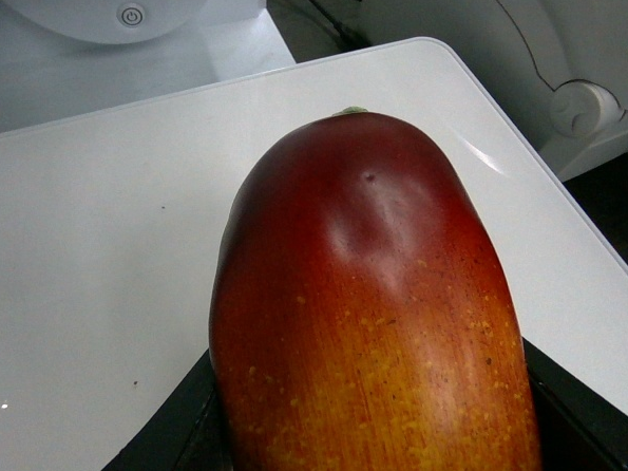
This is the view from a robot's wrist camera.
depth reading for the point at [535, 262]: 20.9 cm
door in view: No
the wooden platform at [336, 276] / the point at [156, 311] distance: No wooden platform in view
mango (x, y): [372, 305]
